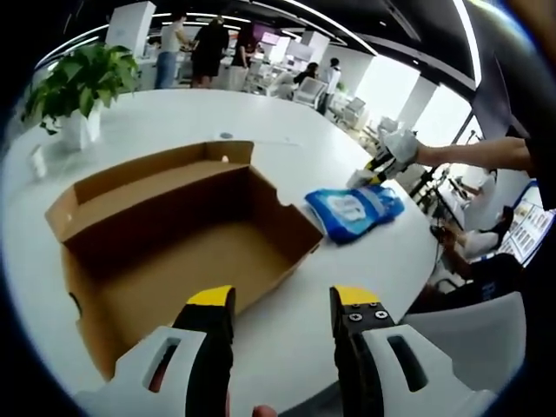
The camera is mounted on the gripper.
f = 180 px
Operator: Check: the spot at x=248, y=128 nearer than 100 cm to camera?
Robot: Yes.
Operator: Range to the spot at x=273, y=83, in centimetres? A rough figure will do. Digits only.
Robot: 226
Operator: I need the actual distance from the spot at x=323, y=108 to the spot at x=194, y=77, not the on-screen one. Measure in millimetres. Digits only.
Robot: 2457
